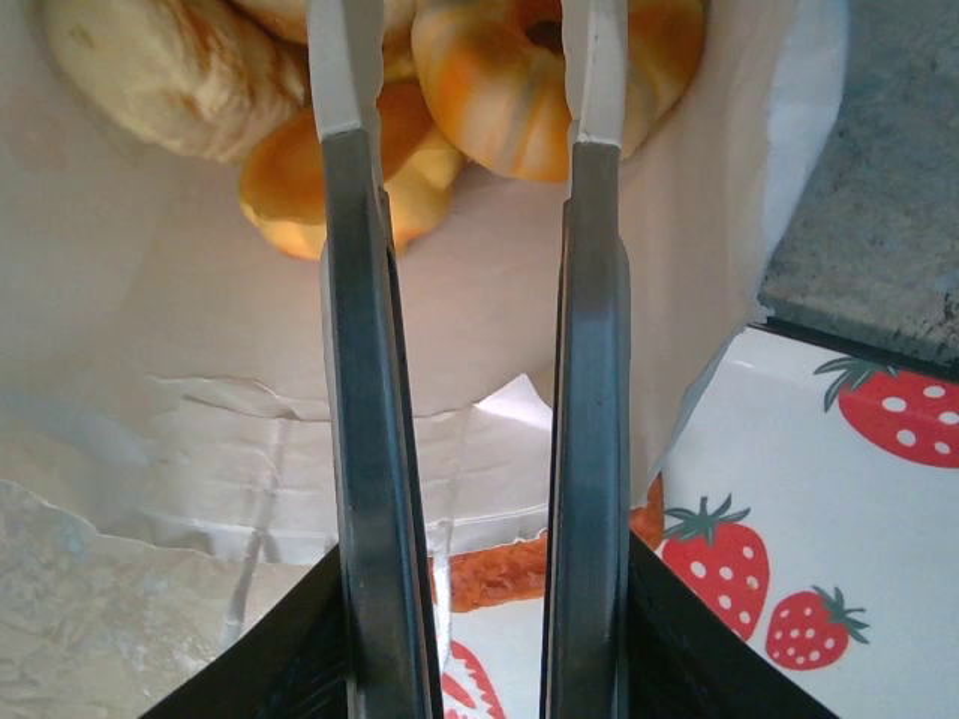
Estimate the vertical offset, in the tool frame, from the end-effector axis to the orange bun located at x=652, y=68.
69 mm up.
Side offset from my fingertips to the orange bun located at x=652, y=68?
48 mm to the right.
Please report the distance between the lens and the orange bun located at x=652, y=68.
173 mm.
